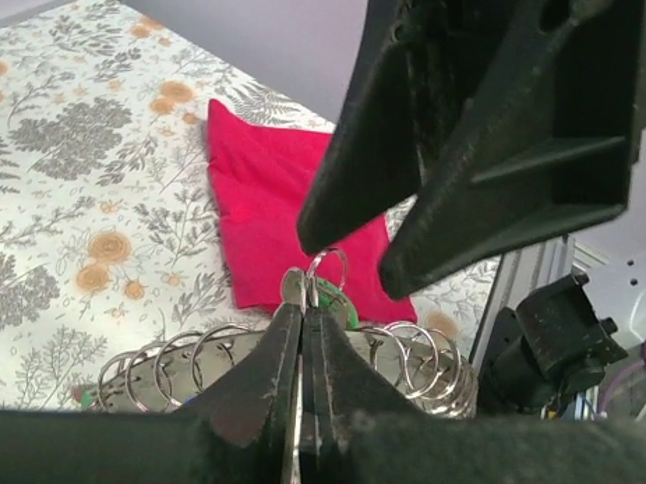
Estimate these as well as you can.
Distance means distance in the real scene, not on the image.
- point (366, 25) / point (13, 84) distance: 59.9 cm
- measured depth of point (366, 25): 18.0 cm
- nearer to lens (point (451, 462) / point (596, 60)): point (451, 462)
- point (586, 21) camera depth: 13.8 cm
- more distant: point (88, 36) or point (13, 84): point (88, 36)
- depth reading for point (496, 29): 17.3 cm
